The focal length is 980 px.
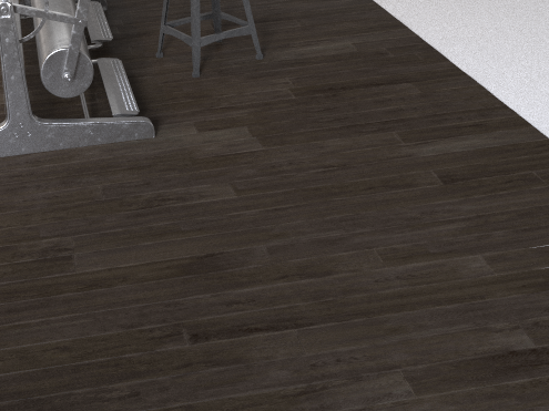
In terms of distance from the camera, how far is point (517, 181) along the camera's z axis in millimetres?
3307

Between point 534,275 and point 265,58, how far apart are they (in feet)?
6.45

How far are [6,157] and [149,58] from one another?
1120 mm

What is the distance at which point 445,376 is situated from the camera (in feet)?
7.95

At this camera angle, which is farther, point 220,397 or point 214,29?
point 214,29

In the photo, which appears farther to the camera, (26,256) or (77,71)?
(77,71)

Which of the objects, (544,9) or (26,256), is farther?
(544,9)

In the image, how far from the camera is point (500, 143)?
356 centimetres

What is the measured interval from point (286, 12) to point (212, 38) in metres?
0.87

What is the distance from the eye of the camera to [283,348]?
2.52 metres

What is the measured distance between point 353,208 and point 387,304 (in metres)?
0.54

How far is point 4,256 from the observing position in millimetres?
2934

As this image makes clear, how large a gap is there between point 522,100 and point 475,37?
0.76 metres

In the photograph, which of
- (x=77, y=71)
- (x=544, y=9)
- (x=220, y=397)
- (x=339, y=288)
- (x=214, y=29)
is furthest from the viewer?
(x=544, y=9)

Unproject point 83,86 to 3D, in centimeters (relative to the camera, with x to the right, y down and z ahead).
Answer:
(-71, -44, 361)

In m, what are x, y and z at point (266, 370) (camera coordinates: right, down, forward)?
(-0.02, 0.41, 2.44)

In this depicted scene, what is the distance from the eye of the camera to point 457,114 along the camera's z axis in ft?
12.5

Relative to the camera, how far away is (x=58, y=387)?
2.38 meters

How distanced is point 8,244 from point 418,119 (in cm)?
163

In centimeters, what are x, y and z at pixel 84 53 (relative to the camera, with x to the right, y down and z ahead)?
(-70, -56, 356)

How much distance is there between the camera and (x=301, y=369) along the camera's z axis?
96.3 inches

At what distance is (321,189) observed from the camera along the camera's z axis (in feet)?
10.8

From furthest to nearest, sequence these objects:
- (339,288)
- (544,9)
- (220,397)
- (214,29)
1. (544,9)
2. (214,29)
3. (339,288)
4. (220,397)
